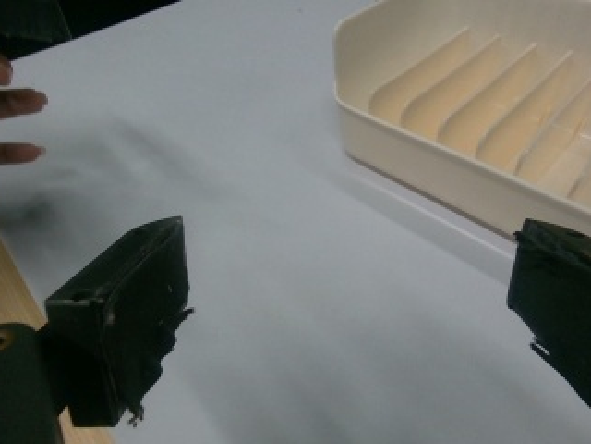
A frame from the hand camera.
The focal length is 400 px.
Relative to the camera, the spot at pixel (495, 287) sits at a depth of 0.222 metres.
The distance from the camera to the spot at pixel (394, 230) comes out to 0.258 metres.
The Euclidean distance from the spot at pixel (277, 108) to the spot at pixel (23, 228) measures 0.225 metres.
